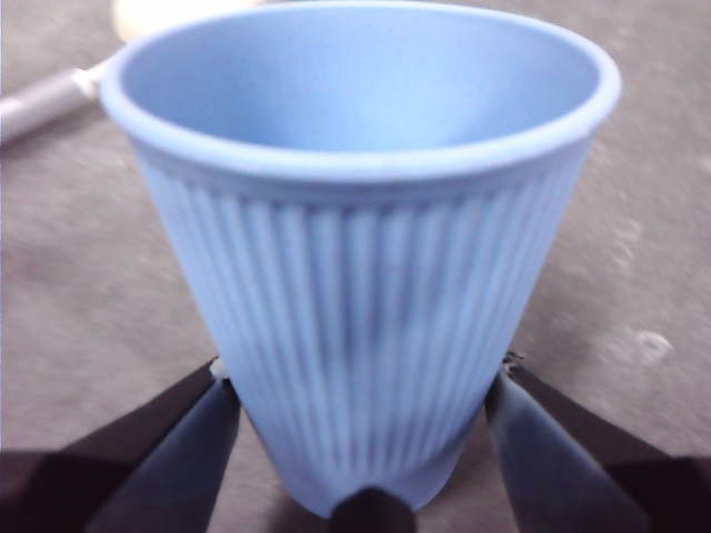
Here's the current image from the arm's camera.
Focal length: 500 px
(1) Which sits closer to the camera, the spot at (x=680, y=433) or the spot at (x=241, y=113), in this frame?
Solution: The spot at (x=241, y=113).
(2) From this vantage point, how far off is the spot at (x=679, y=44)?
Solution: 35.8 centimetres.
(3) Give me the direct distance from the spot at (x=241, y=113) to the spot at (x=110, y=488).
Solution: 7.0 centimetres.
(4) What's the straight distance from the spot at (x=679, y=44) over to the spot at (x=547, y=56)?
Solution: 35.8 centimetres.
(5) Which is further off, the spot at (x=110, y=488) or the spot at (x=376, y=51)?
Solution: The spot at (x=376, y=51).
(6) Is the spot at (x=547, y=56) in excess of 19 centimetres from the lens? Answer yes or no.
Solution: No.
(7) How far does the spot at (x=116, y=480) lie from the point of view of this shot?
Solution: 7.2 centimetres.
